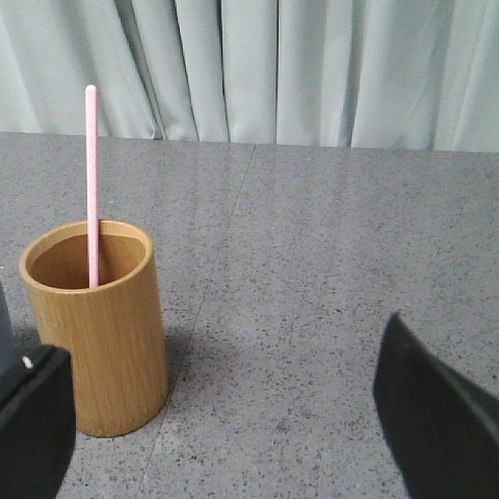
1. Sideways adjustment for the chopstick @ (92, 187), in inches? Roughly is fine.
Laterally, the chopstick @ (92, 187) lies away from the gripper tips by 3 in left.
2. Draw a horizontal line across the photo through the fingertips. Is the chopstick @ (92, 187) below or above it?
In the photo, the chopstick @ (92, 187) is above the fingertips.
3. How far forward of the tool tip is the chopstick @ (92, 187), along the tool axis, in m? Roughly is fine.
The chopstick @ (92, 187) lies ahead of the gripper tips, along the gripper axis, by 0.23 m.
